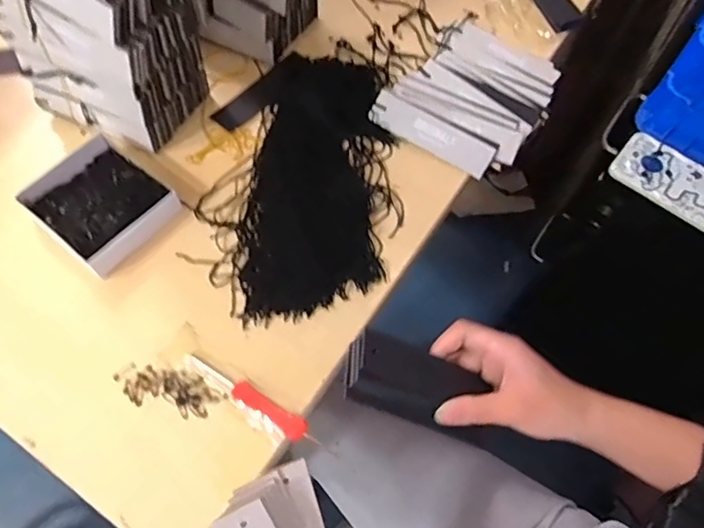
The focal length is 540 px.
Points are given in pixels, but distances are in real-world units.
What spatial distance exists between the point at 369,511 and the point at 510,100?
462 millimetres

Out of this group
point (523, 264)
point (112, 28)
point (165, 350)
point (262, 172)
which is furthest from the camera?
point (523, 264)

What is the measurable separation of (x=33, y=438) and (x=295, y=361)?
0.201 meters

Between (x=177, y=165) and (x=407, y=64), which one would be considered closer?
(x=177, y=165)

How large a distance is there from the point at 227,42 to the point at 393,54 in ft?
0.580

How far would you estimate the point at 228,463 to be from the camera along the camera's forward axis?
0.400m

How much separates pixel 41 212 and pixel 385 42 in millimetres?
385

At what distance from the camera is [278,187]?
0.490 metres

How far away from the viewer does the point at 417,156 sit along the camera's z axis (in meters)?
0.523

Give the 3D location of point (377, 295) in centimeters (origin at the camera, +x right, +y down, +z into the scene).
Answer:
(2.2, 2.7, 45.8)

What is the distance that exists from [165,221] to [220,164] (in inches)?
3.12

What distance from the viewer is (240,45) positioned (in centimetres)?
56.3

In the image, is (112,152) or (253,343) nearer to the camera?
(253,343)

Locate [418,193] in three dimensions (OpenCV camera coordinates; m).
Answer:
(0.062, -0.066, 0.505)

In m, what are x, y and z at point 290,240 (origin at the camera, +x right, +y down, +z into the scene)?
(-0.053, -0.020, 0.469)

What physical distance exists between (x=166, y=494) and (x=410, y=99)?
15.93 inches

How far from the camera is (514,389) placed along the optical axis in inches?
15.58

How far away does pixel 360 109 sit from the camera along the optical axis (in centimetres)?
53.7

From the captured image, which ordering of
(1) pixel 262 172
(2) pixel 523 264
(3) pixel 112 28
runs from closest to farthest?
(3) pixel 112 28 < (1) pixel 262 172 < (2) pixel 523 264

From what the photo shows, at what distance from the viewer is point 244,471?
39.5 centimetres

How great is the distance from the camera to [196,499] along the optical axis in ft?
1.281

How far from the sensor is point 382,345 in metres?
0.382

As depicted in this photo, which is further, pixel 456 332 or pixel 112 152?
pixel 112 152
